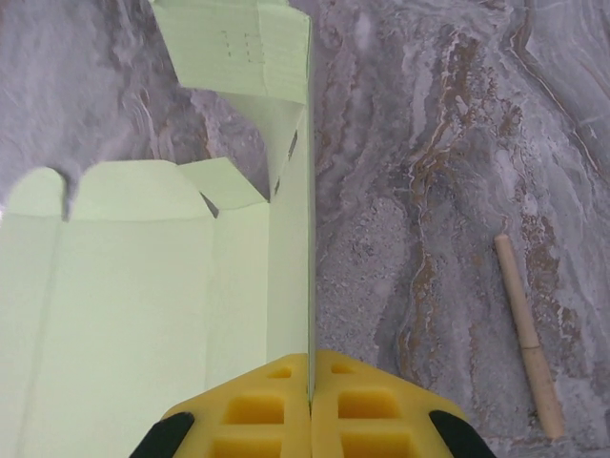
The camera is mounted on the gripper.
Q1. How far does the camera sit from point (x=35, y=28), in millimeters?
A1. Maybe 263 millimeters.

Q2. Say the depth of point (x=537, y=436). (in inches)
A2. Maybe 10.0 inches.

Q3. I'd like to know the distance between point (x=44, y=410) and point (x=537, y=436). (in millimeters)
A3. Roughly 314 millimeters in a straight line.

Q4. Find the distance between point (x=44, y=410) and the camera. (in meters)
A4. Around 0.210 meters.

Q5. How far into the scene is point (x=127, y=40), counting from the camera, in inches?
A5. 10.6 inches, roughly.

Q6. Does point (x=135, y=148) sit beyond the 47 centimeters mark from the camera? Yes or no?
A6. No.

